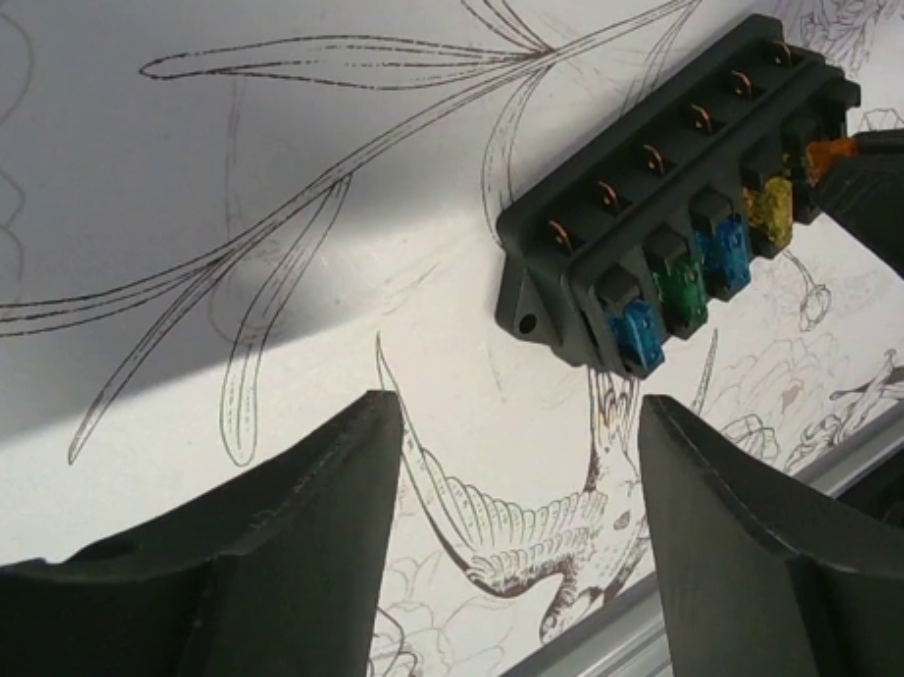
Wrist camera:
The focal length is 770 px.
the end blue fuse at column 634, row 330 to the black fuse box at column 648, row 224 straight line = 1 inch.
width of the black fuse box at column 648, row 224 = 2 inches.
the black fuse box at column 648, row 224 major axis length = 4 inches.
